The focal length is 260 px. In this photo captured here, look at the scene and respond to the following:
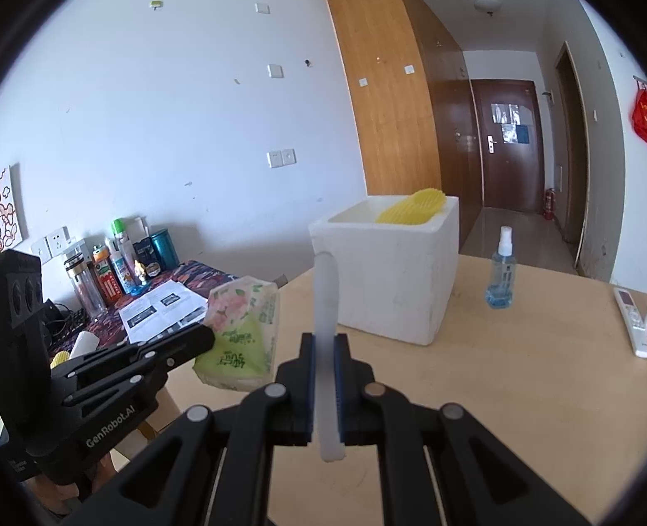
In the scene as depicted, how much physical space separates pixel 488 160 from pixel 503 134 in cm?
51.1

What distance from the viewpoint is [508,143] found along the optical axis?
8.788ft

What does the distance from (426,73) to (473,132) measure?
186.5 centimetres

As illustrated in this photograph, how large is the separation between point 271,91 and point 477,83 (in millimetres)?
3376

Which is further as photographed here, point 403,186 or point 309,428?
point 403,186

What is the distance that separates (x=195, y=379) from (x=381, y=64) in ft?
6.27

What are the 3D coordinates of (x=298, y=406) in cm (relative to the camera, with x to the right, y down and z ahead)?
(-0.8, 4.5, 7.1)

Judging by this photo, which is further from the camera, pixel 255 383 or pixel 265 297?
pixel 265 297

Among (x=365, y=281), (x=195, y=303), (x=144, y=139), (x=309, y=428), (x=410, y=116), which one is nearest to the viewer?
(x=309, y=428)

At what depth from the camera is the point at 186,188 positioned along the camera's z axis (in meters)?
0.92

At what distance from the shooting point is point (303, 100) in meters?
1.28

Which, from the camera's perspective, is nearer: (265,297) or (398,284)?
(265,297)

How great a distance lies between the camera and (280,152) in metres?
1.24

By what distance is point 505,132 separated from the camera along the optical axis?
2.63m

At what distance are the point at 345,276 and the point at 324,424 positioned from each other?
240mm

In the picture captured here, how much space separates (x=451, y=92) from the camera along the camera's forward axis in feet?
5.51

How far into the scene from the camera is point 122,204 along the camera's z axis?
721 millimetres

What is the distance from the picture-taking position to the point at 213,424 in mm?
62

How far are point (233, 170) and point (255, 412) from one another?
1.17m

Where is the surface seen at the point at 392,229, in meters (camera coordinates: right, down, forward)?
(0.074, -0.036, 0.265)

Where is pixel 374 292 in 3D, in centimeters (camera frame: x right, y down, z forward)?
(6.5, 3.7, 31.8)

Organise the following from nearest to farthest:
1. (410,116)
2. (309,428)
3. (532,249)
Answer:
(309,428) → (410,116) → (532,249)

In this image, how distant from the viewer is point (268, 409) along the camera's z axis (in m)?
0.07
